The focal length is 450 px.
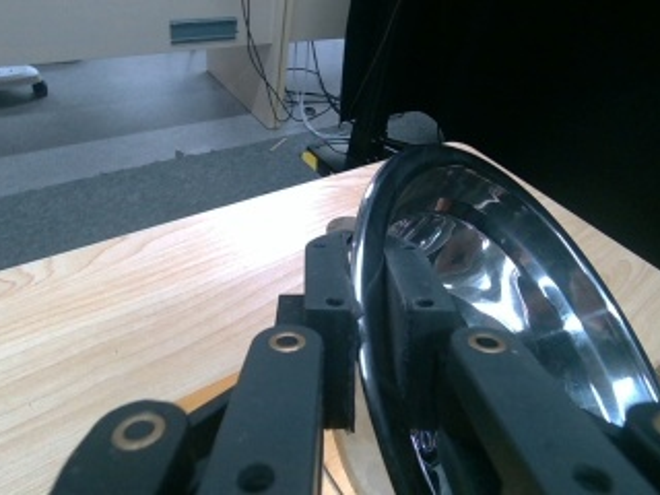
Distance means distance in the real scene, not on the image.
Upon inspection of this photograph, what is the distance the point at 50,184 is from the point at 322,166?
842mm

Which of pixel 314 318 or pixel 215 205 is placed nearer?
pixel 314 318

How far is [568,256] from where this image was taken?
0.635 feet

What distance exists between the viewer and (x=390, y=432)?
78 millimetres

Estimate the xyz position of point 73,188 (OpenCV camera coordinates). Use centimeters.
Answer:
(-74.6, -17.1, 126.8)

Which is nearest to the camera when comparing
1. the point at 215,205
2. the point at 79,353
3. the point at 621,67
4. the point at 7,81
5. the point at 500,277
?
the point at 500,277

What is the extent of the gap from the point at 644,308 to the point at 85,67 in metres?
2.069

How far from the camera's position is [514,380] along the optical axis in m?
0.063

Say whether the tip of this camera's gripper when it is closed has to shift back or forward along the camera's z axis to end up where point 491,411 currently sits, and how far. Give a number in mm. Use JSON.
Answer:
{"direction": "back", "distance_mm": 56}

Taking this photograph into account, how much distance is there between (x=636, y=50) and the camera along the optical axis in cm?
99.5

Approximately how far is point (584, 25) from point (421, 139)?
2.204 ft

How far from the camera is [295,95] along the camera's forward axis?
1865 millimetres

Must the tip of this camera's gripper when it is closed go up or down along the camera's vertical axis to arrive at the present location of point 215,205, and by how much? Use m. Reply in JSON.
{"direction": "up", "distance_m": 0.133}

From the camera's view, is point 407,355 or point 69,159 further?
point 69,159

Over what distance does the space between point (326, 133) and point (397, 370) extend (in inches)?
67.45

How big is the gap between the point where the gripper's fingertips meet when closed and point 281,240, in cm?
28.2

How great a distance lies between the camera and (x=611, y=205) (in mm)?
1119

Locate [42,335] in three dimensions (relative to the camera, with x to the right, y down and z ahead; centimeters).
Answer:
(-18.9, 5.8, 28.6)

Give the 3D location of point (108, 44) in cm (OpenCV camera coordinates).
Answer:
(-60.6, -55.6, 119.4)

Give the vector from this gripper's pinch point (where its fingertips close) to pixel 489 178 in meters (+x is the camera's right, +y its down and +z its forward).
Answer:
(0.061, -0.036, 0.076)

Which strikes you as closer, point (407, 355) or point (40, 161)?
point (407, 355)

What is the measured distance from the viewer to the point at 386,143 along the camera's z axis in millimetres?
1594

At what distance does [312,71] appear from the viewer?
185.3cm

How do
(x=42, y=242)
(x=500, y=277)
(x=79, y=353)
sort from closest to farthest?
(x=500, y=277) < (x=79, y=353) < (x=42, y=242)

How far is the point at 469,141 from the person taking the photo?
146.6 cm

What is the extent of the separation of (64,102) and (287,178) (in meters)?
0.894

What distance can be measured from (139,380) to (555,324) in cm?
23.6
